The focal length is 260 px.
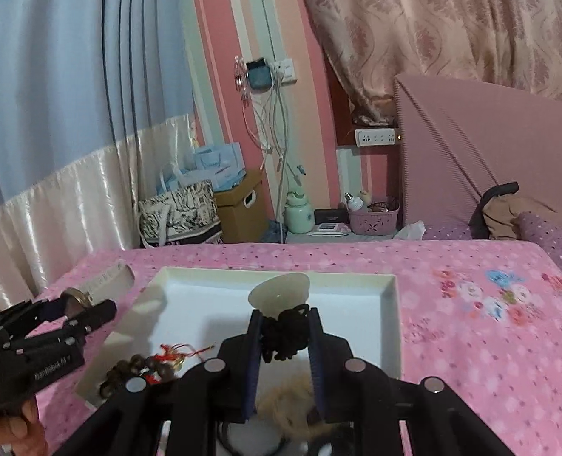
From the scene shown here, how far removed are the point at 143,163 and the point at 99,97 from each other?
0.290 metres

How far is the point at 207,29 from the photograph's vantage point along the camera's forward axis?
0.793 meters

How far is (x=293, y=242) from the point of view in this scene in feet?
3.338

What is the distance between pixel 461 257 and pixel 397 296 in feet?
0.517

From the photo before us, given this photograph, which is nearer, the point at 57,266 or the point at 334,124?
the point at 57,266

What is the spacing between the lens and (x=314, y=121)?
92.0 centimetres

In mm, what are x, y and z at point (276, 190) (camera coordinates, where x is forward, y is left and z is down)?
(1098, 17, -157)

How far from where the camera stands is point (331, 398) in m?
0.059

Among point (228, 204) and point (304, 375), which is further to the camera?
point (228, 204)

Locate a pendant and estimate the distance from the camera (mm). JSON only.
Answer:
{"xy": [280, 296], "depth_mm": 128}

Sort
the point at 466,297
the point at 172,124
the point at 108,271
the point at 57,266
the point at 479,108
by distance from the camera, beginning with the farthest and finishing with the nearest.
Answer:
the point at 172,124, the point at 479,108, the point at 57,266, the point at 466,297, the point at 108,271

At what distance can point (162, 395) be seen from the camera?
60 millimetres

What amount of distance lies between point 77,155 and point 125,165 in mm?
150

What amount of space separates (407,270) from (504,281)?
149mm

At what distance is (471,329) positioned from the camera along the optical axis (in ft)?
0.685

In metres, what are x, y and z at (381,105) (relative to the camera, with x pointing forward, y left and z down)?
(0.851, -0.368, -0.463)

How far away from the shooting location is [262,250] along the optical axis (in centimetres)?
41.7

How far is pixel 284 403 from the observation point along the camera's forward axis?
0.560ft
